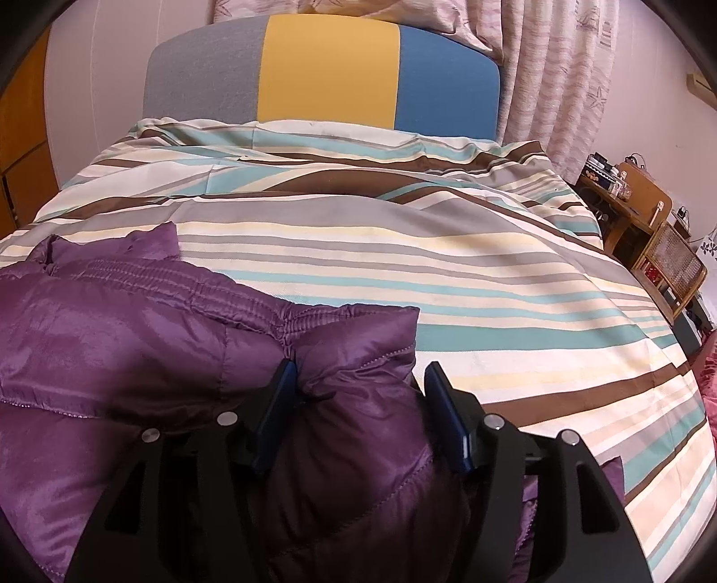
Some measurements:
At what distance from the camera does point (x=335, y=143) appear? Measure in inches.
Close to 24.1 inches.

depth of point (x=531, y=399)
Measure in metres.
Roughly 0.127 metres from the viewpoint.

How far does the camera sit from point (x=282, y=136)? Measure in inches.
22.4 inches or so.

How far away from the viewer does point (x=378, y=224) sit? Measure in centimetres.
Somewhere near 21.7 centimetres.

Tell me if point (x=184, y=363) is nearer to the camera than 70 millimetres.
no

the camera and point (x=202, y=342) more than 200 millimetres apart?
no

